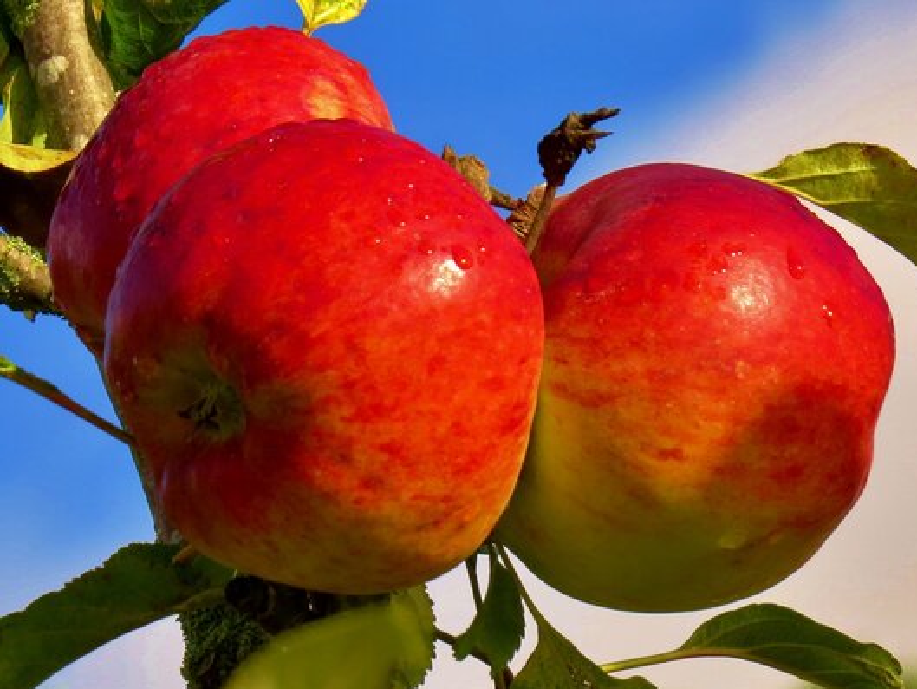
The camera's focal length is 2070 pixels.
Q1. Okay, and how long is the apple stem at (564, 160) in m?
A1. around 0.026 m

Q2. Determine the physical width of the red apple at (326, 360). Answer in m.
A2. around 0.071 m

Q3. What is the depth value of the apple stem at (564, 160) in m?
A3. around 0.344 m

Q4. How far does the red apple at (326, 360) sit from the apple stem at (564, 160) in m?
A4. around 0.063 m

